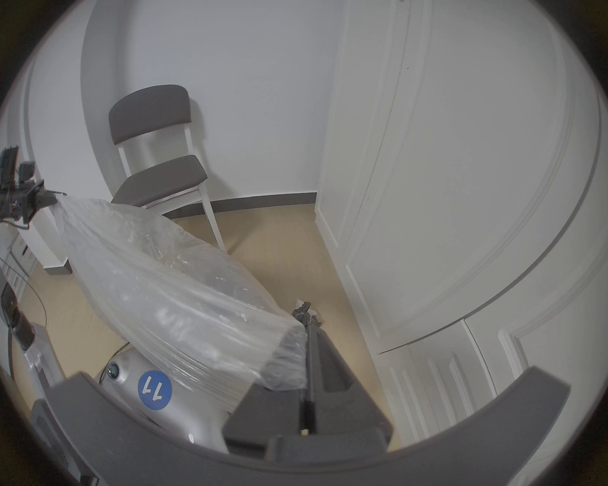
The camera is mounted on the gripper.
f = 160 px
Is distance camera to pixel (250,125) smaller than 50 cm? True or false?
False.
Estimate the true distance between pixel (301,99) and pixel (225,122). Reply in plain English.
Measured in 3D, the distance from pixel (301,99) to pixel (225,122) is 40.7 cm.
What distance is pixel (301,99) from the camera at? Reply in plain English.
Along the camera's viewing axis, pixel (301,99) is 67.1 cm out.
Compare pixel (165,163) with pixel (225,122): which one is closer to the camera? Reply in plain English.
Checking pixel (165,163) against pixel (225,122), the one with less depth is pixel (165,163).
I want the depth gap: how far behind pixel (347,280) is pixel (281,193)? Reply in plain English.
Along the optical axis, pixel (281,193) is offset behind pixel (347,280) by 41.8 cm.
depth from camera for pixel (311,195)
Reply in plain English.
The scene depth at pixel (311,195) is 114.0 cm.
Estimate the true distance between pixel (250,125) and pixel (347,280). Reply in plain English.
Measured in 3D, the distance from pixel (250,125) to pixel (347,280) is 89.6 cm.
